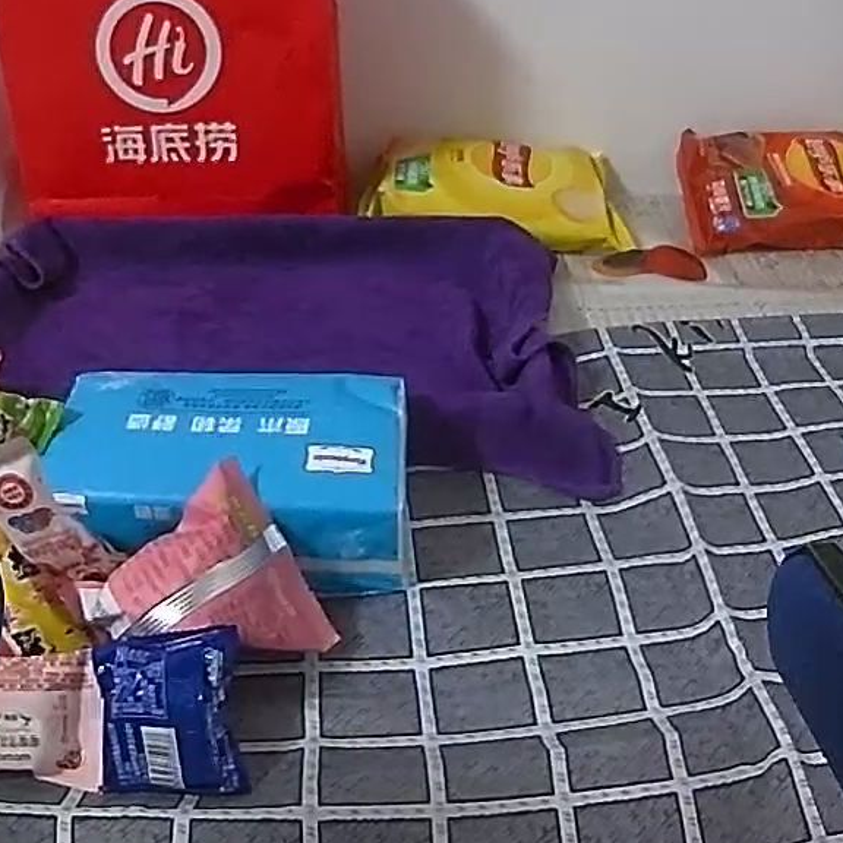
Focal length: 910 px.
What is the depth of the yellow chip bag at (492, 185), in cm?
65.2
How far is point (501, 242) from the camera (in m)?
0.575
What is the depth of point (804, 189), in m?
0.628
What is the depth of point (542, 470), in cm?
41.7
